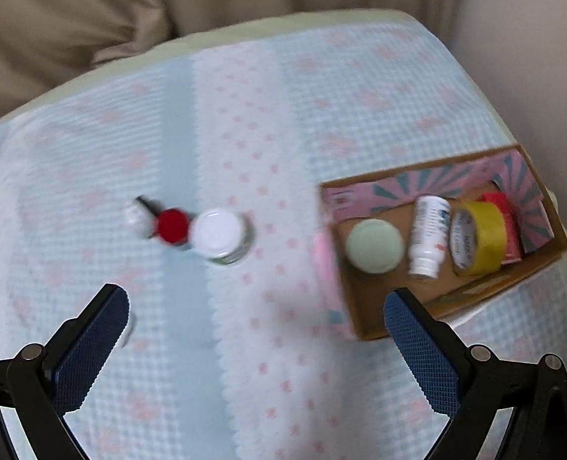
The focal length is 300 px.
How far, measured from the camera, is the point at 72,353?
63 millimetres

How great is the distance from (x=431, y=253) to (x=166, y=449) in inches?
16.53

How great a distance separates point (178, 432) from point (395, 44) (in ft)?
2.590

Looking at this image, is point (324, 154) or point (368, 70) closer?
point (324, 154)

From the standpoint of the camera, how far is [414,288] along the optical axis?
1.184 ft

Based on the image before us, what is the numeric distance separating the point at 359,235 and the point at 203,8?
2.184ft

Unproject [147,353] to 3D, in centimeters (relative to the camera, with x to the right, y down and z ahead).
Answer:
(-17.8, 17.1, 35.7)

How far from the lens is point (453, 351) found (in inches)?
2.80

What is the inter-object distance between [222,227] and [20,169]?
55.5 cm

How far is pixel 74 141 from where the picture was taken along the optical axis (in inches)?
19.90

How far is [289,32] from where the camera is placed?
1.850ft

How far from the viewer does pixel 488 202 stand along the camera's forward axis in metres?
0.315

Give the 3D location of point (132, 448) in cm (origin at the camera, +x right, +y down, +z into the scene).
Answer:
(-19.7, 31.0, 30.0)

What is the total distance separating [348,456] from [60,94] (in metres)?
0.964

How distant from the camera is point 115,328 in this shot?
91mm

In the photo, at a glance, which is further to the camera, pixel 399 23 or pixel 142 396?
pixel 399 23

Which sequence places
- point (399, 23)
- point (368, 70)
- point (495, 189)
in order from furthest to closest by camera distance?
point (399, 23), point (368, 70), point (495, 189)

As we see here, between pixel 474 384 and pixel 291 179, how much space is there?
39.7 cm

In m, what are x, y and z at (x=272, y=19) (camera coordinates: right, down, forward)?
(-0.016, -0.518, 0.622)

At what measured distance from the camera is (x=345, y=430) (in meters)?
0.305

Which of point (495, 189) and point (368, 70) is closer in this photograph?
point (495, 189)

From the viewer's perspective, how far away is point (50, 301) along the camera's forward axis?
1.265ft

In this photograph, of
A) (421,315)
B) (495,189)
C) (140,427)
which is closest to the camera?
(421,315)
